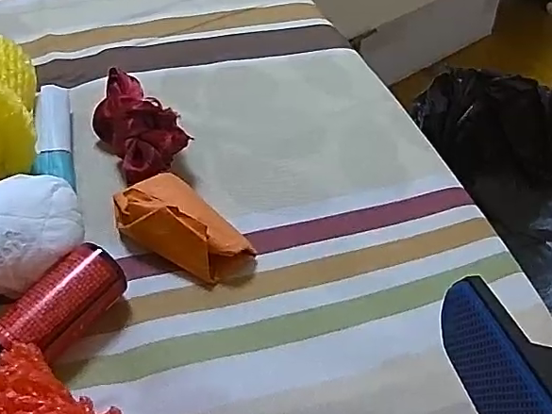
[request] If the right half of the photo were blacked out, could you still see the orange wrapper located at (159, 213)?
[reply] yes
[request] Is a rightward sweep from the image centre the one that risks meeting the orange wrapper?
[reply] no
